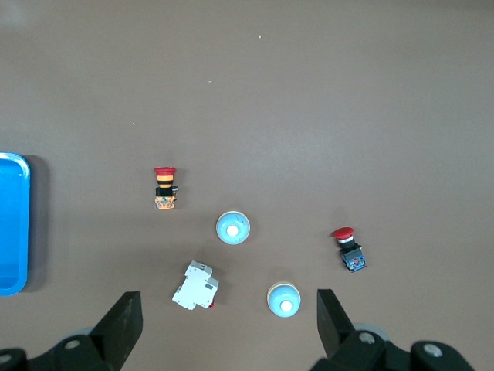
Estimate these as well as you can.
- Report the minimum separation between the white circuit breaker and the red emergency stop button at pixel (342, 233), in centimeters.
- 23.5 cm
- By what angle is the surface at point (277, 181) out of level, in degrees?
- 0°
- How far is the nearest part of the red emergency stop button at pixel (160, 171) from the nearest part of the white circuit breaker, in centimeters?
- 16.1 cm
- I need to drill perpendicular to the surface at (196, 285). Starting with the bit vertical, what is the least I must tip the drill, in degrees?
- 3°
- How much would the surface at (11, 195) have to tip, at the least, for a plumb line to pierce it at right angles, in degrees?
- 0°
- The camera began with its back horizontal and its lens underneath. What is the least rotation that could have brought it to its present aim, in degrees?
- 2°
